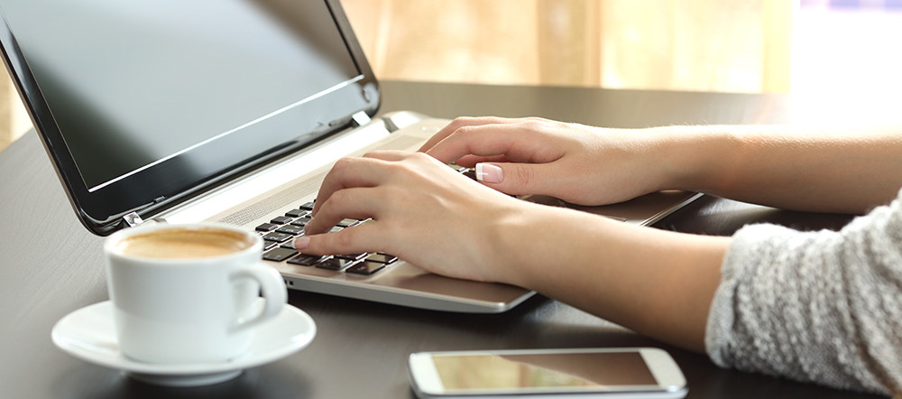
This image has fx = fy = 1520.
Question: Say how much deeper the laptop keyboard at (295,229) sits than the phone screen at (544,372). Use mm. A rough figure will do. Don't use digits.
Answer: Two hundred forty-four millimetres

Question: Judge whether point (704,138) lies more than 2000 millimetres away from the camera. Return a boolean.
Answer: False

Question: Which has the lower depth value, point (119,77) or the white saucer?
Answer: The white saucer

